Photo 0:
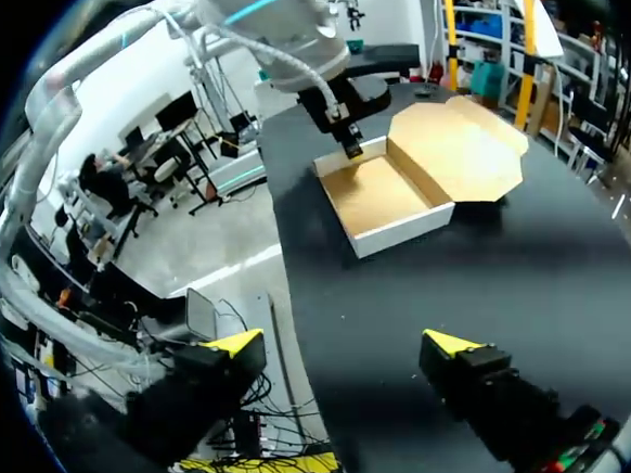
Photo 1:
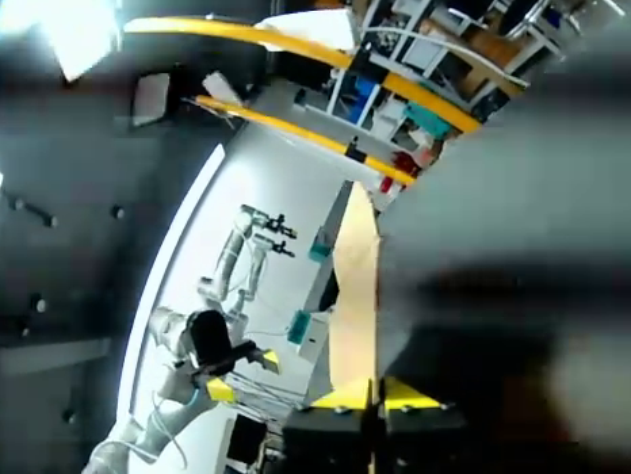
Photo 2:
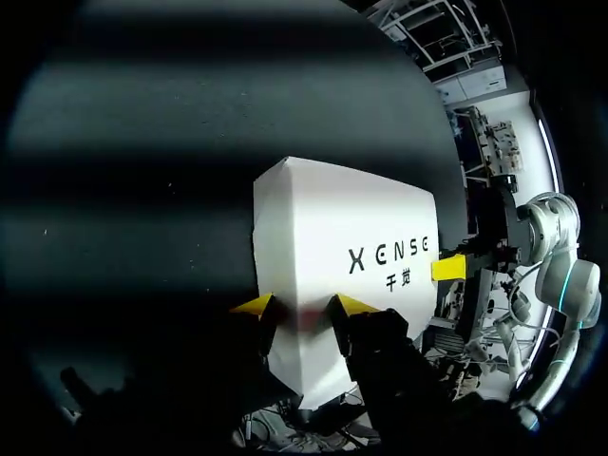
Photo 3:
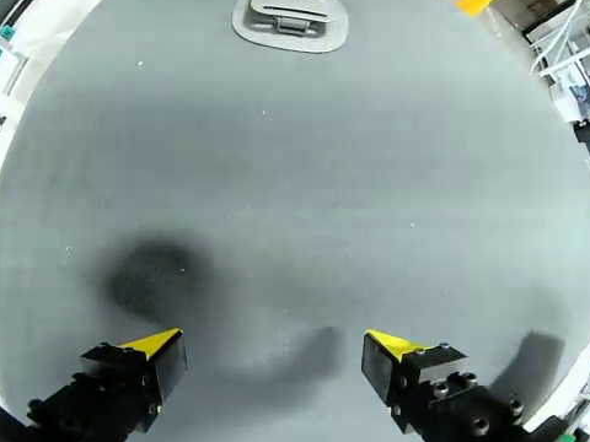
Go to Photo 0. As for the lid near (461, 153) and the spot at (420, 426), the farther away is the lid near (461, 153).
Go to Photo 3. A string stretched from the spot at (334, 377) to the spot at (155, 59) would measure 23.8 cm.
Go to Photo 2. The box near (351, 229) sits 11.7 cm from the camera.
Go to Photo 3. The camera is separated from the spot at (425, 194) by 15.3 cm.
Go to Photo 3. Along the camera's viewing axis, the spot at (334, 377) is 13.7 cm out.
